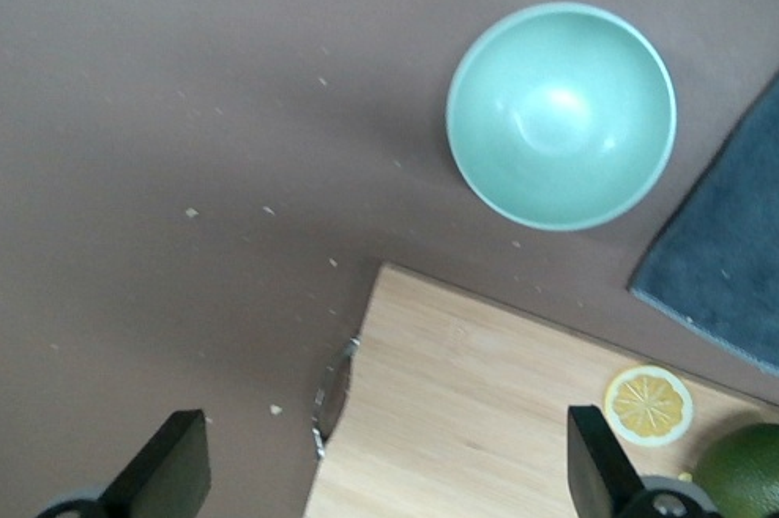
Is the lemon slice at (648,403) positioned to the left or right of the gripper in this frame?
Answer:
From what I can see, right.
Side of the cutting board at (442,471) with respect to the end effector: left or right?
Answer:
Confirmed: right.
How far in front of the tool tip does the cutting board sit along the approach axis, ignoring sideways offset? Measure in centimetres.
Answer:
The cutting board: 27.4 centimeters.
How far forward is the lemon slice at (648,403), measured from the fingertips along where the gripper points? Measure in centimetres.
Answer:
Approximately 23.7 centimeters.
